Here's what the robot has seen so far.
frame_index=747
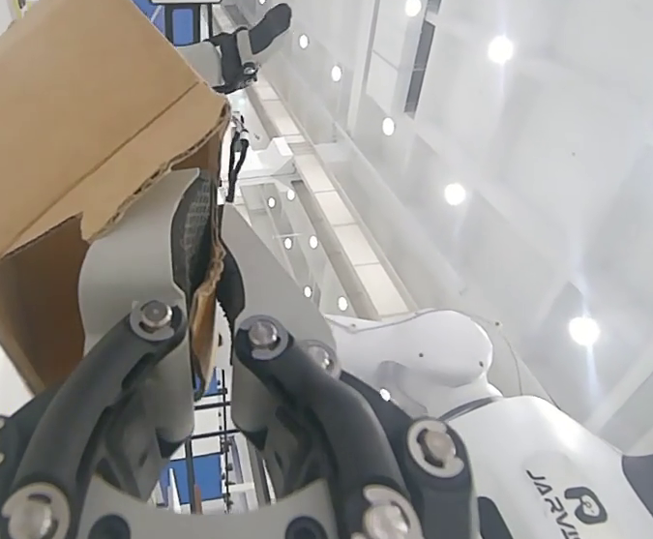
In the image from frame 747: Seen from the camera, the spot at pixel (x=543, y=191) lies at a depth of 4.77 m.
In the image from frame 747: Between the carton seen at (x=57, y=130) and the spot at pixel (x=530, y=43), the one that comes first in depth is the carton seen at (x=57, y=130).
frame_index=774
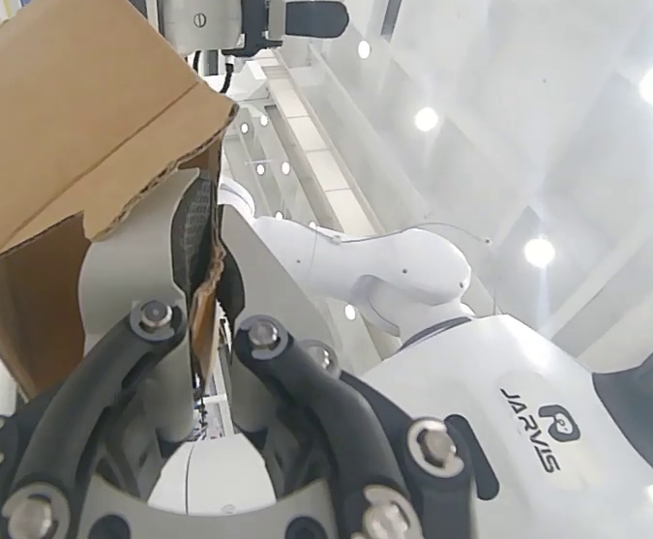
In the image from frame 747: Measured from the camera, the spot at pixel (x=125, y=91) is 0.11 m away.
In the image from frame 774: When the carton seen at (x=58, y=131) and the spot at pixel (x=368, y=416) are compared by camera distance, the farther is the carton seen at (x=58, y=131).
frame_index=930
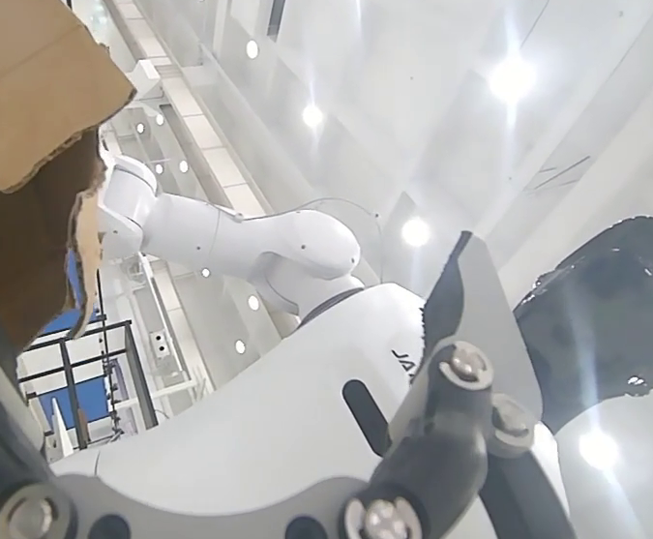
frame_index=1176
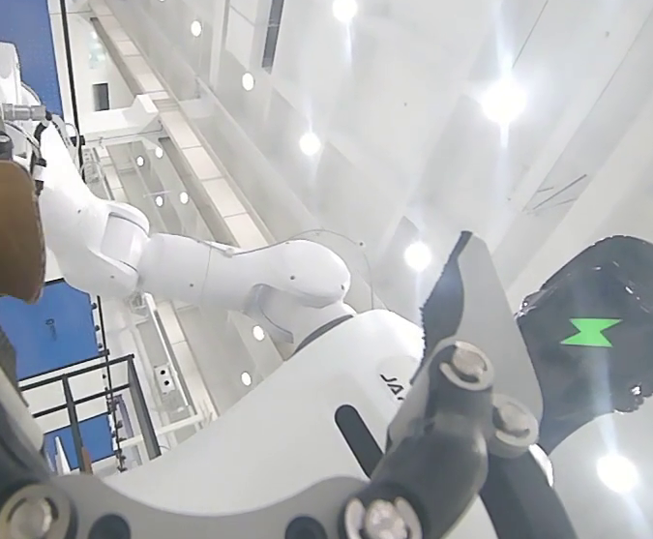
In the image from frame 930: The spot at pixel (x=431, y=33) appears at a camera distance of 4.47 m.
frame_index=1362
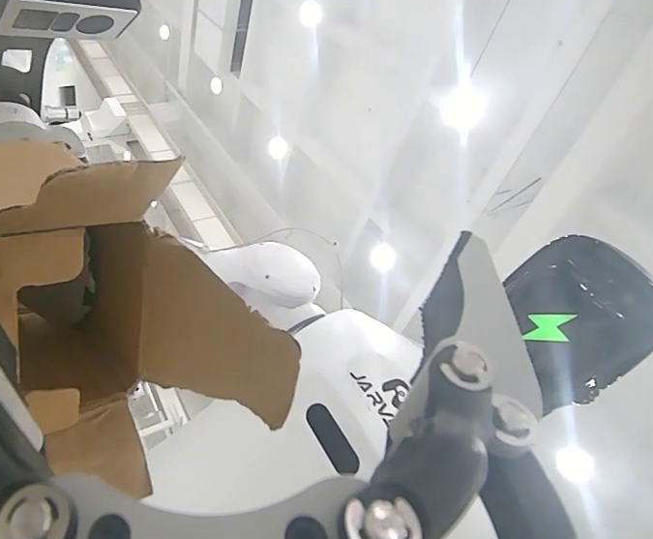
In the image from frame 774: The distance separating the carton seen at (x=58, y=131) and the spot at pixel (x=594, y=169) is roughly 5.04 m.
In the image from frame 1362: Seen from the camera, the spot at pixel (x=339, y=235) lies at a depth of 5.77 m.
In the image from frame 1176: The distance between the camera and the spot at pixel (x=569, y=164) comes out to 4.25 m.
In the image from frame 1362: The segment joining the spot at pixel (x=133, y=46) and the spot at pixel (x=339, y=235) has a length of 4.58 m.
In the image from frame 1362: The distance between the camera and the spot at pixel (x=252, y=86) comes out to 5.81 m.
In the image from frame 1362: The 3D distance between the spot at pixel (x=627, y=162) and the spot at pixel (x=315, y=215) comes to 3.13 m.
